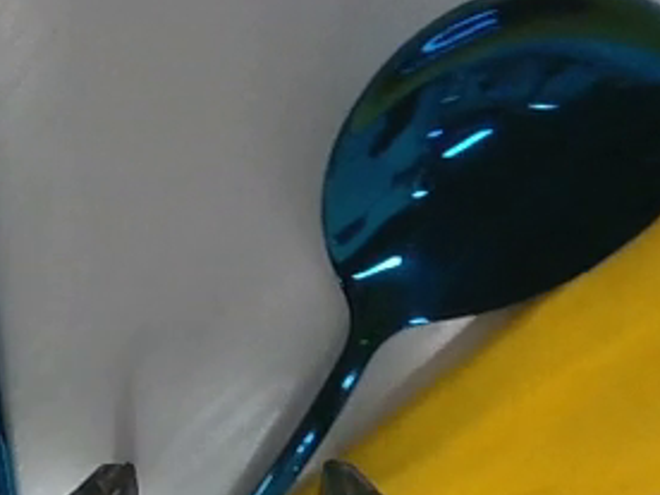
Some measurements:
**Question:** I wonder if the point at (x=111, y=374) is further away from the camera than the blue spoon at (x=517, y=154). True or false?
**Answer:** True

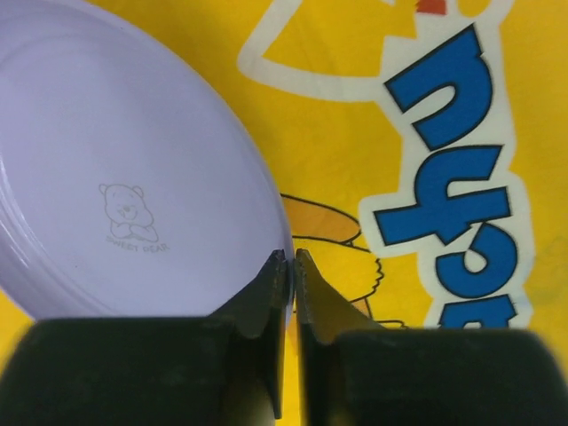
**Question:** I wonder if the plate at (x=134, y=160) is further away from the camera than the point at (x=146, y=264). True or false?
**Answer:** False

